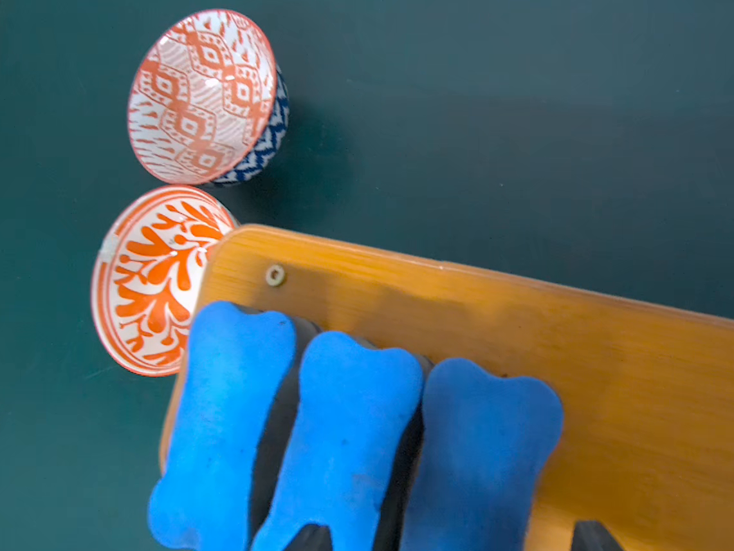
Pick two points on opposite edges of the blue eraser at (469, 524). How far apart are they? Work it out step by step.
Real size ≈ 2.9 cm
Opposite edges: (406, 510), (525, 537)
Apparent size = √((525 − 406)² + (537 − 510)²) = 122 px
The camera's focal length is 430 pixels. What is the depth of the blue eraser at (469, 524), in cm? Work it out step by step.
Distance from the camera = focal length × real size / apparent size = 430 × 2.9 / 122 = 10.2 cm
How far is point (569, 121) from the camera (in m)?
0.292
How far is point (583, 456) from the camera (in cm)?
12.5
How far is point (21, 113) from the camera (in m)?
0.423
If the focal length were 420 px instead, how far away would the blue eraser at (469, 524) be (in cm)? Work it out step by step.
Distance from the camera = focal length × real size / apparent size = 420 × 2.9 / 122 = 10.0 cm
